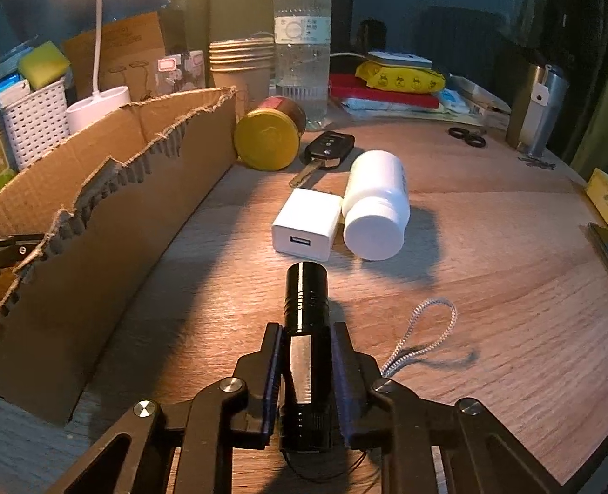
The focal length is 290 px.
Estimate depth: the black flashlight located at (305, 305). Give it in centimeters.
11.7
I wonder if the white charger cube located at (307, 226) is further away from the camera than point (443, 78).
No.
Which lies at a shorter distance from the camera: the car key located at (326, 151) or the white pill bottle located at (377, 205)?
white pill bottle
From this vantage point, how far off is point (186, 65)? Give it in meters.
0.252
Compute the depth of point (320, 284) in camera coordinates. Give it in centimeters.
12.6
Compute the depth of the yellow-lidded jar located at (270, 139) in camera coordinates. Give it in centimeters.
22.8
